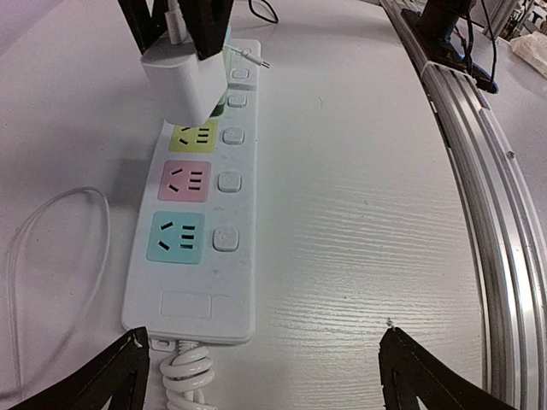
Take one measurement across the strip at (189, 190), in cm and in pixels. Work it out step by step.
True size ≈ 7.5 cm
Edges: (145, 188), (255, 193)
Size in the image = √((255 − 145)² + (193 − 188)²) = 110 px
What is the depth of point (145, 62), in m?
0.114
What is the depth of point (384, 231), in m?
0.221
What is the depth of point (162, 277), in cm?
15.9
